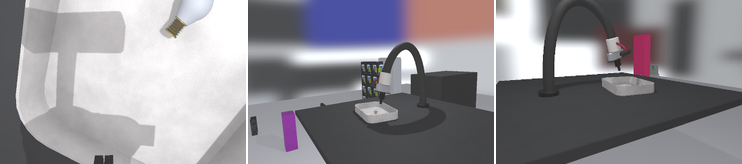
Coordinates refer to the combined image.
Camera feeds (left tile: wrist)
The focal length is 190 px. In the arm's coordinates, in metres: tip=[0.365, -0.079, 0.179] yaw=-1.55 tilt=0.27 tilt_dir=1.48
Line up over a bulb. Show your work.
Bulb: pixel (189, 12)
Spot straight below the gripper: (131, 106)
Gap right in the picture: about 0.045 m
Gap up in the picture: about 0.087 m
Picture right, in the arm's axes = (cos(yaw), sin(yaw)) = (cos(-1.55), sin(-1.55)) = (0.021, -1.000)
Picture up, in the arm's axes = (-sin(yaw), cos(yaw)) = (1.000, 0.021)
Move = gap right * picture right + gap up * picture up = 0.045 * (0.021, -1.000) + 0.087 * (1.000, 0.021) = (0.088, -0.043) m
New position = tip + move = (0.365, -0.079) + (0.088, -0.043) = (0.453, -0.122) m
Distance to move = sqrt(0.088^2 + (-0.043)^2) = 0.098 m
Lined up already (within 0.02 m)? 0.098 >= 0.02, so no
